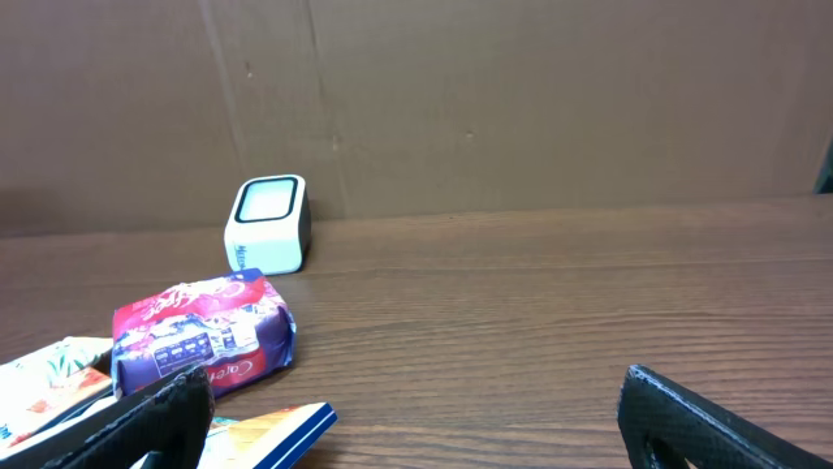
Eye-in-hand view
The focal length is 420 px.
Prompt: How far ahead of your fingertips is the yellow bag at (267, 437), counting only the way the gripper faces? Give it in mm.
Response: 94 millimetres

Prompt: Tell me the horizontal and vertical moves to align the end effector with the yellow bag at (267, 437). Give it in mm.
Response: 82 millimetres left, then 130 millimetres down

